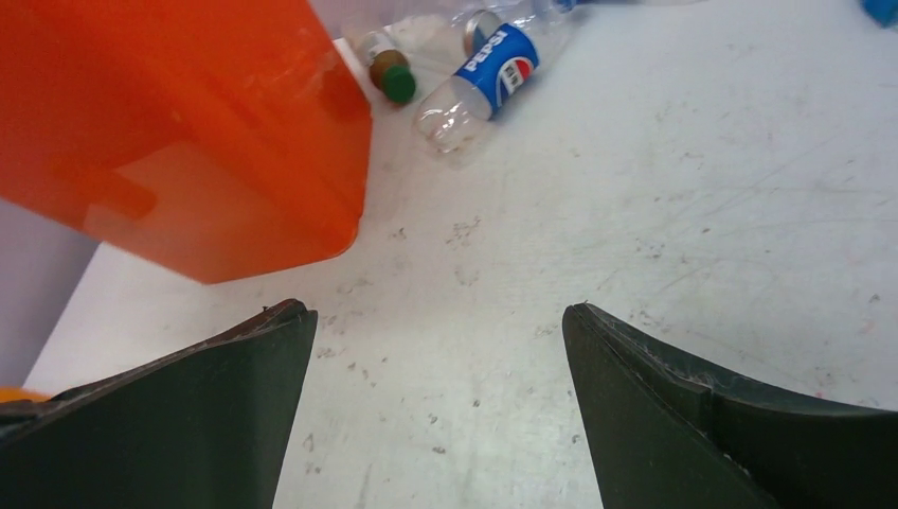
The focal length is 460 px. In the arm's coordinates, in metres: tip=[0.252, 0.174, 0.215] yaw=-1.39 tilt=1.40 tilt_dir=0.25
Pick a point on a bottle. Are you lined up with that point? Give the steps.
Bottle: at (525, 42)
Where the gripper would land if lowered vertically: (561, 420)
Offset right in the picture: about 0.019 m, after correcting for the viewing angle (in raw pixels, the point is left of the landing spot)
Offset up in the picture: about 0.349 m
Picture right, in the arm's axes = (cos(yaw), sin(yaw)) = (cos(-1.39), sin(-1.39)) = (0.180, -0.984)
Picture up, in the arm's axes = (-sin(yaw), cos(yaw)) = (0.984, 0.180)
Move = offset right * picture right + offset up * picture up = 0.019 * (0.180, -0.984) + 0.349 * (0.984, 0.180) = (0.347, 0.044) m
Goal = tip + move = (0.252, 0.174) + (0.347, 0.044) = (0.599, 0.218) m
Length of the move = sqrt(0.347^2 + 0.044^2) = 0.350 m
Lined up (within 0.02 m)? 0.350 >= 0.02, so no
